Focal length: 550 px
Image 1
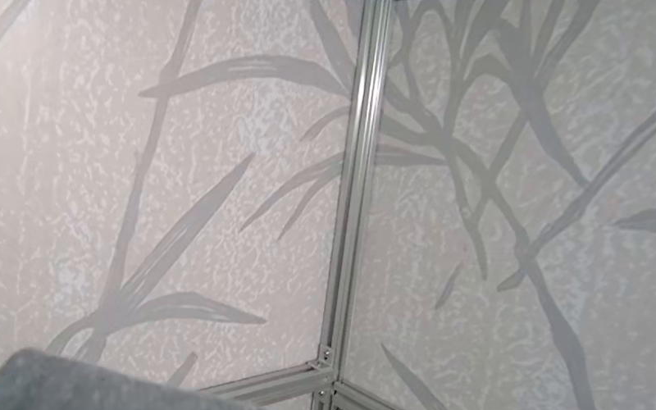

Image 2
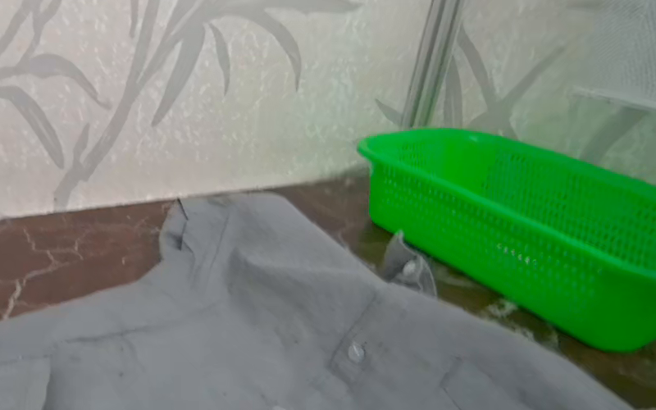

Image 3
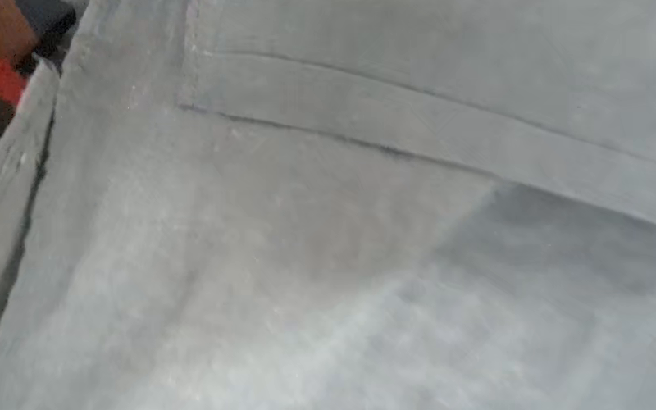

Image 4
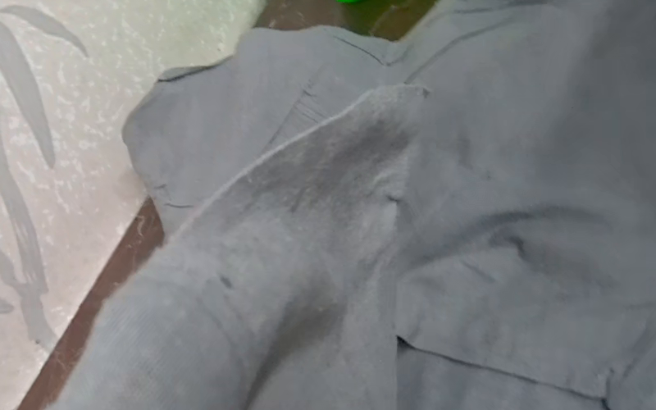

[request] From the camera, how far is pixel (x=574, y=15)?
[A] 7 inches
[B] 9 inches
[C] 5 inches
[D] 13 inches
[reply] D
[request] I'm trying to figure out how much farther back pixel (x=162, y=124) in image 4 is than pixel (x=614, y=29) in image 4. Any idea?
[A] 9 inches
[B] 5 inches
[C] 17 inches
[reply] B
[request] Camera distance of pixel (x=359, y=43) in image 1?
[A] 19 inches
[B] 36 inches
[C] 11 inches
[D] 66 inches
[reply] B
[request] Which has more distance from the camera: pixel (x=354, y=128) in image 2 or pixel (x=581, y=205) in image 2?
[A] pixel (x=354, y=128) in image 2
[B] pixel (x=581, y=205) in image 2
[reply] A
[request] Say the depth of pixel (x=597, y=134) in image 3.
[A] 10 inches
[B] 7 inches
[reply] B
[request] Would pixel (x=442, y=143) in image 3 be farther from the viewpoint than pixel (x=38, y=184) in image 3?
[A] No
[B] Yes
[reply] B
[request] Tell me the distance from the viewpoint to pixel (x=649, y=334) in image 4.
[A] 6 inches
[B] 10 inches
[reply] B
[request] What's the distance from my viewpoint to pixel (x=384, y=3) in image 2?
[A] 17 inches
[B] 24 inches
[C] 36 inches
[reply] C
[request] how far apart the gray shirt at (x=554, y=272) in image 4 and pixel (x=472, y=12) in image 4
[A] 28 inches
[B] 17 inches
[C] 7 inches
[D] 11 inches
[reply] C
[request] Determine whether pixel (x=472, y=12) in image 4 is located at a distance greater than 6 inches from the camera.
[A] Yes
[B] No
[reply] A
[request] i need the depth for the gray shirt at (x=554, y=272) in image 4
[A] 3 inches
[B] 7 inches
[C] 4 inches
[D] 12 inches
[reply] D
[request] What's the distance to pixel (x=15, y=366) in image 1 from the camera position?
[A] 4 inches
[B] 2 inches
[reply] A
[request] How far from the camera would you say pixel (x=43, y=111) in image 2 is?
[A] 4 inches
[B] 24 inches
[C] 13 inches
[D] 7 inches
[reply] B
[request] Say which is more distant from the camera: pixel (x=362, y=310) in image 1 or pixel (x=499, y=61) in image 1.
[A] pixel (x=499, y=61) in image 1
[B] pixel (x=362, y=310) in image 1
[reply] B
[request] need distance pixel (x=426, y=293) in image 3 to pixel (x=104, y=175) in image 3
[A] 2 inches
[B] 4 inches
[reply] B
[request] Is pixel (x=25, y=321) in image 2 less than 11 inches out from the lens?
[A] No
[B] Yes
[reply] A
